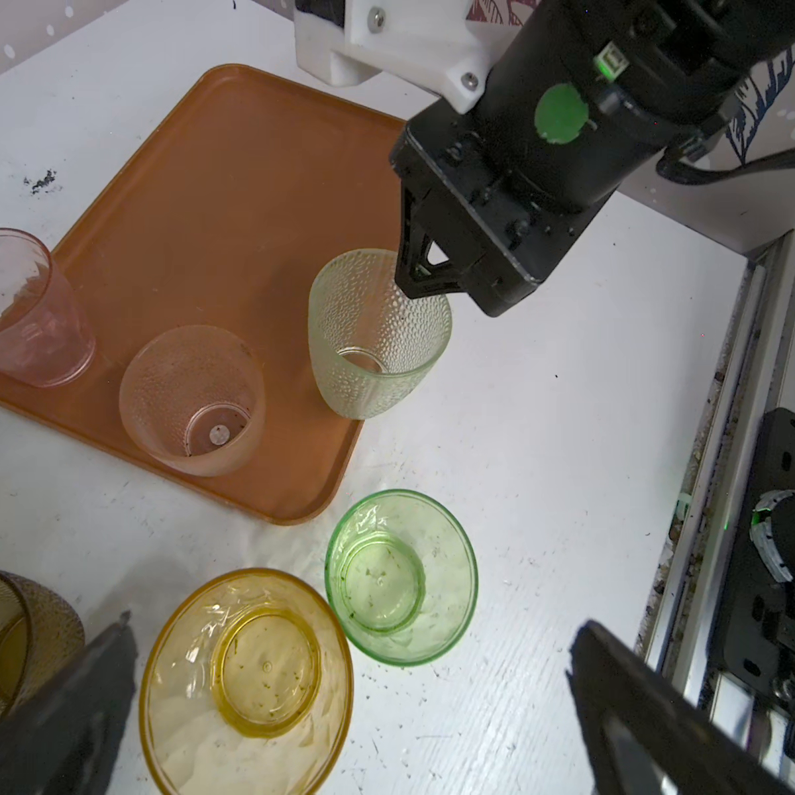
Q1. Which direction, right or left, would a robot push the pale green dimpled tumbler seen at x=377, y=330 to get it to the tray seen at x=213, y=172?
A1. left

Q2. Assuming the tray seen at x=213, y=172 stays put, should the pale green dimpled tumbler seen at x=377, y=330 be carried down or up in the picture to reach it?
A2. up

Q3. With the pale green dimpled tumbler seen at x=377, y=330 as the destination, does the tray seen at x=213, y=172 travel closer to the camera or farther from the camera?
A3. closer

